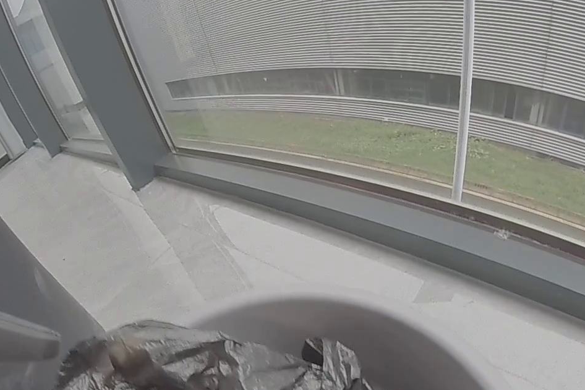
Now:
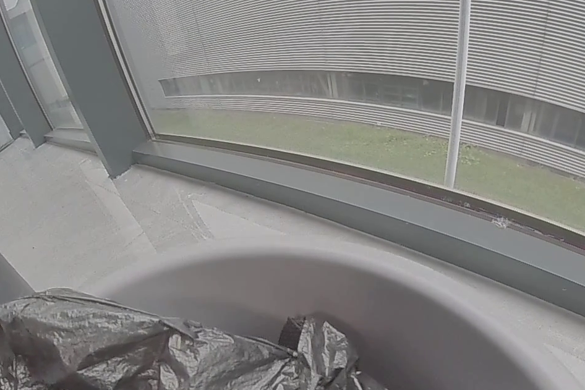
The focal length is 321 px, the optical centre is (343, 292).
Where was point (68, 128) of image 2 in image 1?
[85, 138]
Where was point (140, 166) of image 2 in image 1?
[162, 179]
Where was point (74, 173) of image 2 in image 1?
[95, 184]
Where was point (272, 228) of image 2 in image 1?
[292, 240]
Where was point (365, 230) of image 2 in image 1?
[378, 241]
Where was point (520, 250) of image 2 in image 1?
[517, 259]
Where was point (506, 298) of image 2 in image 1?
[505, 302]
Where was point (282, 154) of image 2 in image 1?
[298, 169]
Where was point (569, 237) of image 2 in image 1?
[563, 245]
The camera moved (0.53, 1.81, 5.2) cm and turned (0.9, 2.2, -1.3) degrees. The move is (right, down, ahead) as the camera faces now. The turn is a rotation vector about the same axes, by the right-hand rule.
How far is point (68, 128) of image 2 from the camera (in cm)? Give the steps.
In image 1: (85, 138)
Lens distortion: too large to triangulate
Depth ≈ 124.7 cm
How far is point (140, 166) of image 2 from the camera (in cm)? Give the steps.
In image 1: (162, 179)
Lens distortion: too large to triangulate
Depth ≈ 77.8 cm
